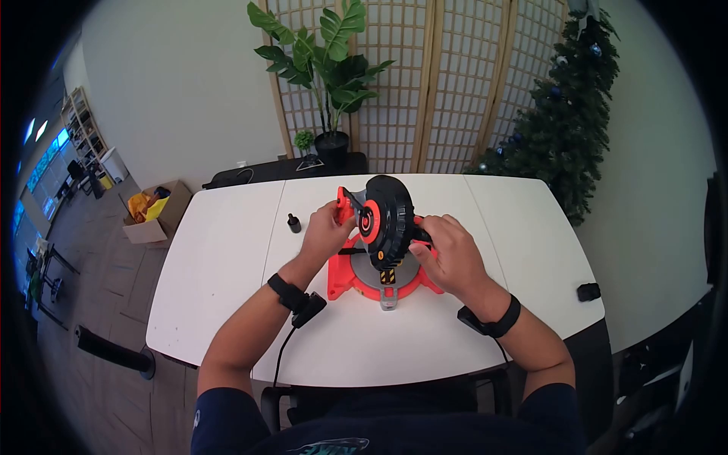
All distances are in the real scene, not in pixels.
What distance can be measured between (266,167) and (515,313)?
135.7 cm

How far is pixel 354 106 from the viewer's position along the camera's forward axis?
1.042 meters

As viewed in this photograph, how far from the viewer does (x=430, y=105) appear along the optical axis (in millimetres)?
1077

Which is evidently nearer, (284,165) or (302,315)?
(302,315)

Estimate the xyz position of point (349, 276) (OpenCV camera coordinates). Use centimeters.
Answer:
(-4.0, 9.5, 47.9)

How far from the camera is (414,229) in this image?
296 millimetres

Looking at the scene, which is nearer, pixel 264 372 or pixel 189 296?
pixel 264 372

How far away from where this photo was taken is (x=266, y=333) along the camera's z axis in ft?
0.999

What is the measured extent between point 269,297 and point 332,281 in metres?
0.180

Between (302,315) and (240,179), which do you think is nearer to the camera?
(302,315)

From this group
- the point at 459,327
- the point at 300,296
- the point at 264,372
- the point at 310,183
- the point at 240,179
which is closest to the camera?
the point at 300,296

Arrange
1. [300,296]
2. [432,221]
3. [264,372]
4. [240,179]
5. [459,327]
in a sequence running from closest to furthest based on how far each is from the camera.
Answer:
[432,221] → [300,296] → [264,372] → [459,327] → [240,179]

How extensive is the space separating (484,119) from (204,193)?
4.807 ft

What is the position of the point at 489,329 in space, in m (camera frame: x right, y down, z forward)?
(0.184, 0.151, 0.299)

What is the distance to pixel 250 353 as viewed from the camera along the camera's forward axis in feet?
0.915

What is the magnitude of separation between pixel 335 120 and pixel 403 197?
89.7 centimetres

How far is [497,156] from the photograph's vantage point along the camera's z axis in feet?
3.588

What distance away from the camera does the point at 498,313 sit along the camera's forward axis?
273 mm

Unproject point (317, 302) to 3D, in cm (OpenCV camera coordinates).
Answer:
(-8.8, 12.2, 38.0)

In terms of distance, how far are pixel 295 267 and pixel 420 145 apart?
3.833ft

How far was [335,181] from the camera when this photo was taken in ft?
2.396

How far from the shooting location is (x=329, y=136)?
1.122 m

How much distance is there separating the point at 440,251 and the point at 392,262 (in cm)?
6.5
